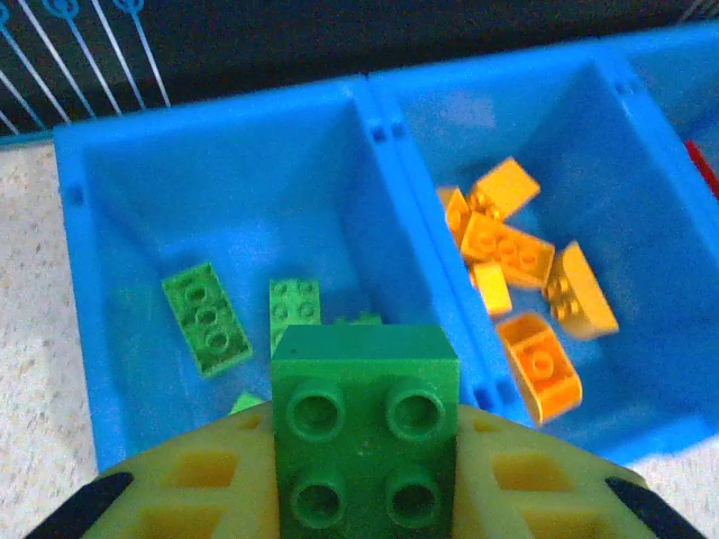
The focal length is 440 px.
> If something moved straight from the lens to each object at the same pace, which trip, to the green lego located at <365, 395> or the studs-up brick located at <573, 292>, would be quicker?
the green lego
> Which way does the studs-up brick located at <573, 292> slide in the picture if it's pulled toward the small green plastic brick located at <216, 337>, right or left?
left
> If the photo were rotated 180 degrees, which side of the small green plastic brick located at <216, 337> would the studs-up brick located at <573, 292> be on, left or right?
left
